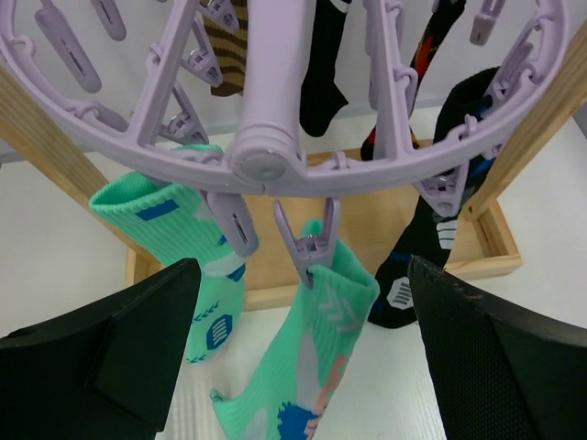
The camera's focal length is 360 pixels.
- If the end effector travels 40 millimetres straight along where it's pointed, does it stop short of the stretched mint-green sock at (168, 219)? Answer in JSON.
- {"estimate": true}
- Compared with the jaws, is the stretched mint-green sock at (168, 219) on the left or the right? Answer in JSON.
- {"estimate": "left"}
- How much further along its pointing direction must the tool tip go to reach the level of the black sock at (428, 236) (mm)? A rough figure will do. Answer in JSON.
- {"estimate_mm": 189}
